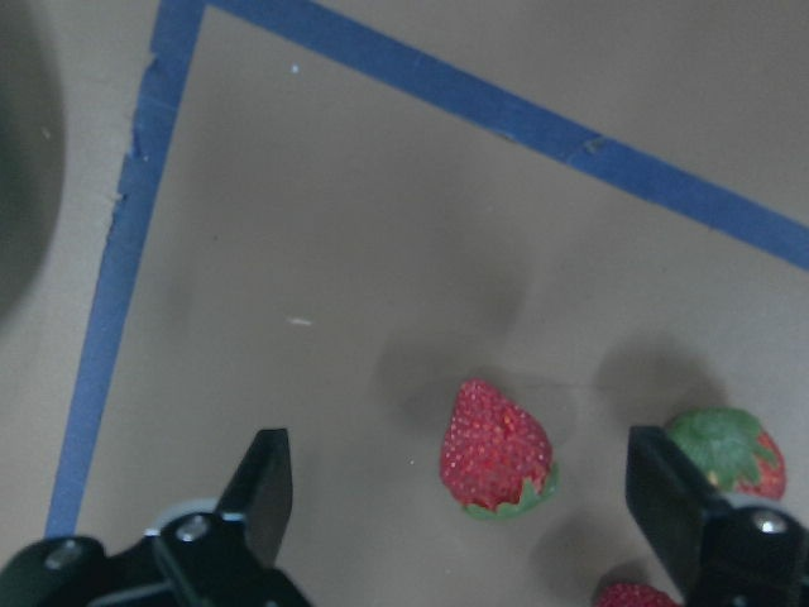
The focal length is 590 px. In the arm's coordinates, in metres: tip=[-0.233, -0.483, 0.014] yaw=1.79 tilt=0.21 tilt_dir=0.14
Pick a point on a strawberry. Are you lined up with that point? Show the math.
Strawberry: pixel (498, 468)
Going straight down, the gripper lands at: (456, 445)
Offset right in the image ≈ 0.010 m
Offset up in the image ≈ -0.001 m
Image right, in the arm's axes = (cos(yaw), sin(yaw)) = (cos(1.79), sin(1.79)) = (-0.217, 0.976)
Image up, in the arm's axes = (-sin(yaw), cos(yaw)) = (-0.976, -0.217)
Move = offset right × image right + offset up × image up = 0.010 × (-0.217, 0.976) + (-0.001) × (-0.976, -0.217) = (-0.001, 0.010) m
Goal = tip + move = (-0.233, -0.483) + (-0.001, 0.010) = (-0.234, -0.473) m
Distance to move = √((-0.001)² + 0.010²) = 0.010 m
Lined up (within 0.02 m)? 0.010 < 0.02, so yes
